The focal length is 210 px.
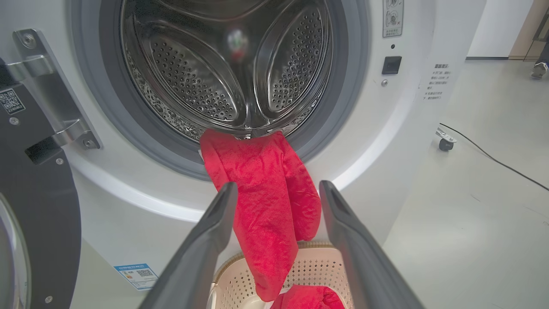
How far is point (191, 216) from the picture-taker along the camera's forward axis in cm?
33.3

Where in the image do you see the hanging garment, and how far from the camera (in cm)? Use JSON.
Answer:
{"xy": [265, 202], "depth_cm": 30.4}

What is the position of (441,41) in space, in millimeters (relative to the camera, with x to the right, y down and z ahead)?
(188, -140, 228)

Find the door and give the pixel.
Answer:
(38,205)

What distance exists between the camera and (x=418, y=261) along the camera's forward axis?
51.0 cm

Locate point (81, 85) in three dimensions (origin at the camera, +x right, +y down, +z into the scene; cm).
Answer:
(-21.3, -8.8, 22.2)

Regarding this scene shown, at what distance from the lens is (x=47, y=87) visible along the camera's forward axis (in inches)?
8.10

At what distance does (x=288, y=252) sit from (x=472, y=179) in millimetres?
844

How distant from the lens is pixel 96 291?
45.4 cm

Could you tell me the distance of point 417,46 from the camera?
23.8 cm

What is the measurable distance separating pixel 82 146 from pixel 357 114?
36.2cm

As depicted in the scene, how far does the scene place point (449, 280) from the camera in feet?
1.543

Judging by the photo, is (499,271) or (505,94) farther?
(505,94)

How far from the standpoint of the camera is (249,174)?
0.974 feet

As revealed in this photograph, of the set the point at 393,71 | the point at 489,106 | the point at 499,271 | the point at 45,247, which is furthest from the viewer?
the point at 489,106

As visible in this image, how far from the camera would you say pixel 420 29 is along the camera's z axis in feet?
0.746

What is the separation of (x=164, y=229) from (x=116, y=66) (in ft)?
0.788

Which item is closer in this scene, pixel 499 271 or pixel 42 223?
pixel 42 223

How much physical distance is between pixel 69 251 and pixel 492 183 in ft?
3.776
